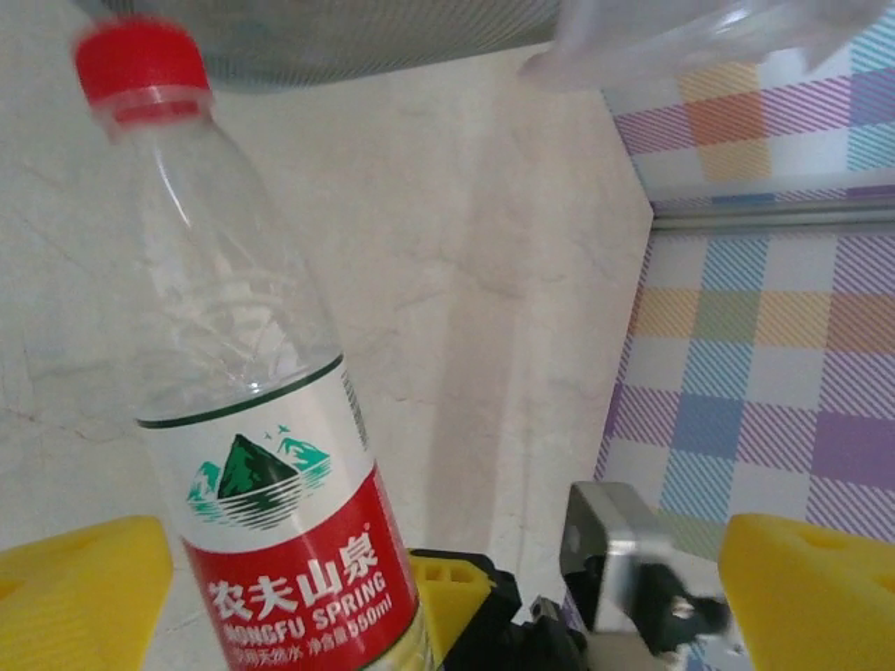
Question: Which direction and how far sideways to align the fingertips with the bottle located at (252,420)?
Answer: Left by 50 mm

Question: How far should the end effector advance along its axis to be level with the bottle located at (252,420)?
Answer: 52 mm

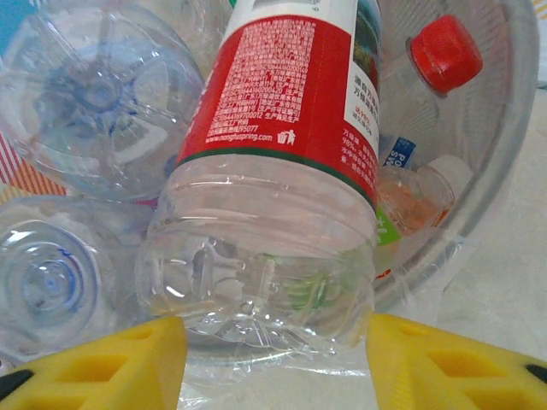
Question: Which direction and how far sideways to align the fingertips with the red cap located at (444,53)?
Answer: Right by 71 mm

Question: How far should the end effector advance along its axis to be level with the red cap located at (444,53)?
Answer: 86 mm

